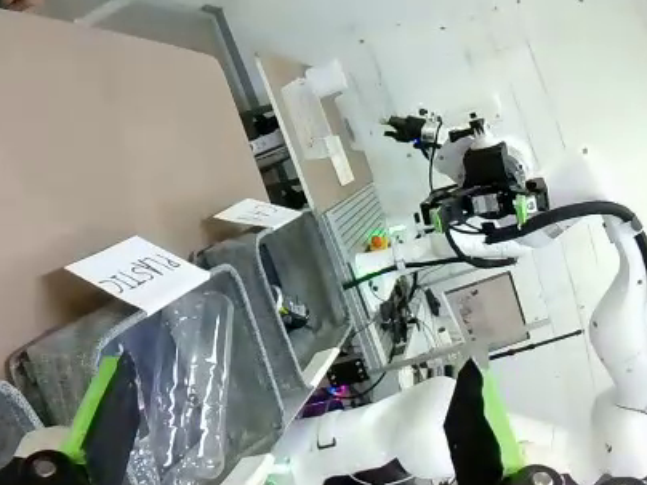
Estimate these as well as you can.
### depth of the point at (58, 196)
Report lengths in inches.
21.9 in

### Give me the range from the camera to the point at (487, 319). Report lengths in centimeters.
260.2 cm

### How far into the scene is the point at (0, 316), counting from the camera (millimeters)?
442 mm

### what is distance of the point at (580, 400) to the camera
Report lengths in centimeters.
319.6 cm

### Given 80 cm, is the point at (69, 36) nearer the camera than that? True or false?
true

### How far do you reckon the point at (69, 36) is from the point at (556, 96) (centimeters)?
286.0 cm

